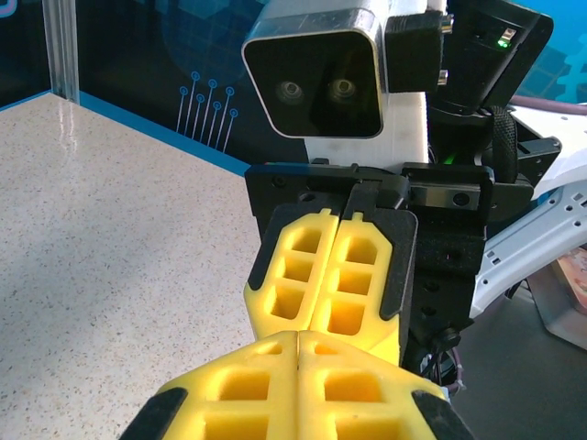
How far back from the lens is the spot at pixel (298, 296)?
11.5 cm.

Guess how far the spot at pixel (357, 314) is from the lens.
10.8 cm.

Give me the direct distance from the spot at pixel (53, 400) to the spot at pixel (298, 296).
36.9 cm.

distance from the spot at pixel (356, 54) to the spot at pixel (203, 252)?
48.5 cm.

Determine whether the spot at pixel (319, 377) is positioned at a distance of less than 4 cm from the camera.
No.

